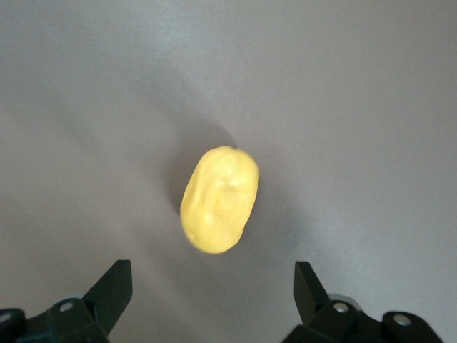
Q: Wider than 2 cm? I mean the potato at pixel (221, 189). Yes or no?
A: yes
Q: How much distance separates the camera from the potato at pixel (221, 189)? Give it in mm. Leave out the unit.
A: 186
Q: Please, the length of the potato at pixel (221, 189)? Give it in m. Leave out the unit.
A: 0.079
